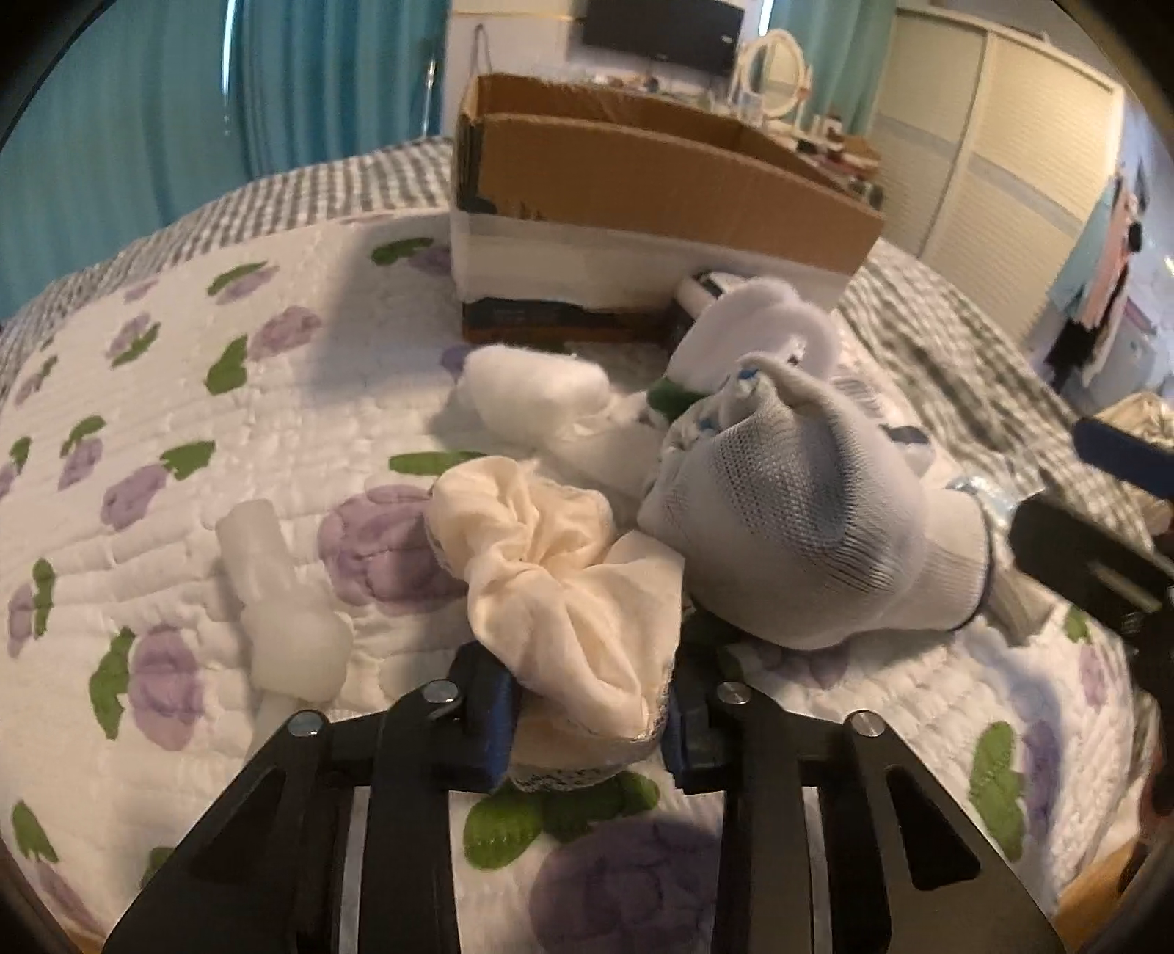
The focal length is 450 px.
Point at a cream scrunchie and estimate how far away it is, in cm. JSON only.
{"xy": [558, 566], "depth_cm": 10.4}
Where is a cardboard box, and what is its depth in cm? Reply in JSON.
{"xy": [661, 184], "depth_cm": 14.6}
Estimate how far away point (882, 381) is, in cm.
26.1
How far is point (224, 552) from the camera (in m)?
0.100
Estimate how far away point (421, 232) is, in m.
0.267
